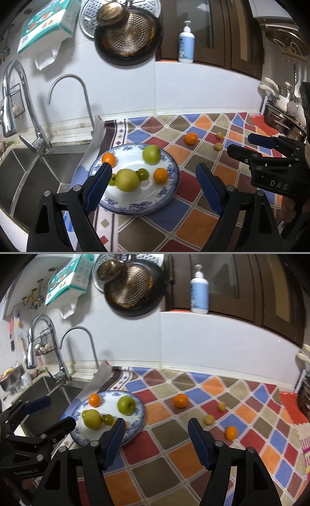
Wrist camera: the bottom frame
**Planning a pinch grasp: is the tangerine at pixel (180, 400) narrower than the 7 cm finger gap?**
yes

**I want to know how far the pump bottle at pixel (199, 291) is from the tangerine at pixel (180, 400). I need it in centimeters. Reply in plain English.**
About 35.0 cm.

